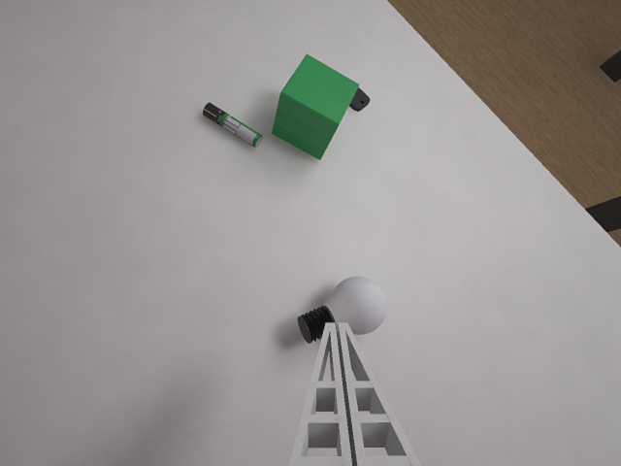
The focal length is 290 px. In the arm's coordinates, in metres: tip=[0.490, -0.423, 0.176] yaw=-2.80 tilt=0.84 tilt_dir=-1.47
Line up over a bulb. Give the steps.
Bulb: at (347, 307)
Spot straight below the gripper: (290, 333)
Offset right in the image ≈ 0.027 m
Offset up in the image ≈ 0.014 m
Image right, in the arm's axes = (cos(yaw), sin(yaw)) = (cos(-2.80), sin(-2.80)) = (-0.942, -0.335)
Image up, in the arm's axes = (-sin(yaw), cos(yaw)) = (0.335, -0.942)
Move = offset right × image right + offset up × image up = 0.027 × (-0.942, -0.335) + 0.014 × (0.335, -0.942) = (-0.021, -0.022) m
Goal = tip + move = (0.490, -0.423) + (-0.021, -0.022) = (0.469, -0.445) m
Length of the move = √((-0.021)² + (-0.022)²) = 0.030 m
Lined up before moving (within 0.02 m)? 0.030 ≥ 0.02, so no
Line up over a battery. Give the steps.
Battery: at (232, 124)
Spot straight below the gripper: (290, 333)
Offset right in the image ≈ -0.047 m
Offset up in the image ≈ 0.140 m
Image right, in the arm's axes = (cos(yaw), sin(yaw)) = (cos(-2.80), sin(-2.80)) = (-0.942, -0.335)
Image up, in the arm's axes = (-sin(yaw), cos(yaw)) = (0.335, -0.942)
Move = offset right × image right + offset up × image up = -0.047 × (-0.942, -0.335) + 0.140 × (0.335, -0.942) = (0.091, -0.116) m
Goal = tip + move = (0.490, -0.423) + (0.091, -0.116) = (0.581, -0.539) m
Length of the move = √(0.091² + (-0.116)²) = 0.147 m
Lined up before moving (within 0.02 m)? 0.147 ≥ 0.02, so no
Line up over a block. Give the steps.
Block: at (312, 106)
Spot straight below the gripper: (290, 333)
Offset right in the image ≈ 0.004 m
Offset up in the image ≈ 0.139 m
Image right, in the arm's axes = (cos(yaw), sin(yaw)) = (cos(-2.80), sin(-2.80)) = (-0.942, -0.335)
Image up, in the arm's axes = (-sin(yaw), cos(yaw)) = (0.335, -0.942)
Move = offset right × image right + offset up × image up = 0.004 × (-0.942, -0.335) + 0.139 × (0.335, -0.942) = (0.043, -0.132) m
Goal = tip + move = (0.490, -0.423) + (0.043, -0.132) = (0.533, -0.555) m
Length of the move = √(0.043² + (-0.132)²) = 0.139 m
Lined up before moving (within 0.02 m)? 0.139 ≥ 0.02, so no
